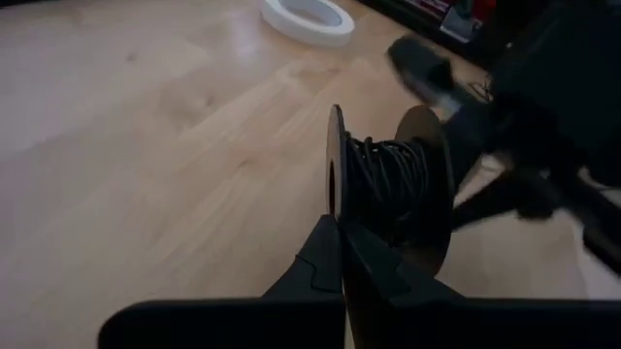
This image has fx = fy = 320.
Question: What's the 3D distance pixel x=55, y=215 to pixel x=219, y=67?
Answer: around 170 mm

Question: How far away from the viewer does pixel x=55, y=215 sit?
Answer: around 145 mm

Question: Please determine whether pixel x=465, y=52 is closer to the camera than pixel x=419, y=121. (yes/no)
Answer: no

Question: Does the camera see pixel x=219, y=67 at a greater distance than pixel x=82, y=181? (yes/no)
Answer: yes

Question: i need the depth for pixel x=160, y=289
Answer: around 140 mm

